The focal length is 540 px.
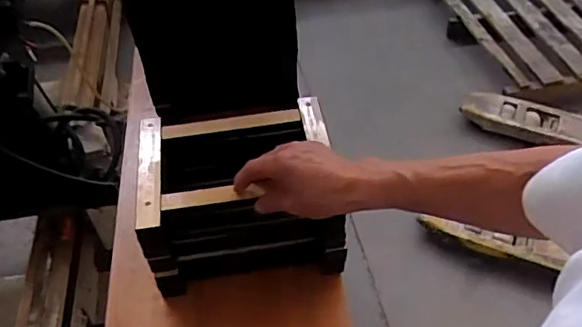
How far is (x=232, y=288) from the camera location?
28.38 inches

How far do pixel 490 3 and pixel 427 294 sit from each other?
1.429 metres

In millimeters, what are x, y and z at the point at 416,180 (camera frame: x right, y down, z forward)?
(123, 16, 530)

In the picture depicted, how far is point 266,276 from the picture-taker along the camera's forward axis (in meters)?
0.729

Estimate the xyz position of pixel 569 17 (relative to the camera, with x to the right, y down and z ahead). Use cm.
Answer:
(126.9, -66.6, 246.7)

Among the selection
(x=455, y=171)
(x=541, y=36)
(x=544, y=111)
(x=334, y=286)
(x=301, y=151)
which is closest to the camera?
(x=455, y=171)

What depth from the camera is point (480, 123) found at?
2.003 metres

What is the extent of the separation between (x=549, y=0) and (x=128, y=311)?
96.40 inches

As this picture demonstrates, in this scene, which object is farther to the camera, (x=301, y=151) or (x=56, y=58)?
(x=56, y=58)

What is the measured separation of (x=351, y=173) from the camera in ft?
1.793

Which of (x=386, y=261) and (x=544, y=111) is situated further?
(x=544, y=111)

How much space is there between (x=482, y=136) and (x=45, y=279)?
1.578 metres

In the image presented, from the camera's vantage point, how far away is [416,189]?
534 mm

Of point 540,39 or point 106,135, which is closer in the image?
point 106,135

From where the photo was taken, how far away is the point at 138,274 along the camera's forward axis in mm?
758

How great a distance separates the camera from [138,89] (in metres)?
0.964

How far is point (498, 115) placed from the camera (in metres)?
2.146

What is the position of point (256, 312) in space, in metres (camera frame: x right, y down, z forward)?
(-0.045, 0.194, 0.702)

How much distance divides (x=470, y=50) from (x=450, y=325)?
125.8cm

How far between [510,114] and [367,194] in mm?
1738

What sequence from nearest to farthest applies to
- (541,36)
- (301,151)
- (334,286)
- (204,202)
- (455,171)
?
(455,171)
(301,151)
(204,202)
(334,286)
(541,36)

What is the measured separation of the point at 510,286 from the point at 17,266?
171.1cm

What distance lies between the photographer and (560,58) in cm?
233.3
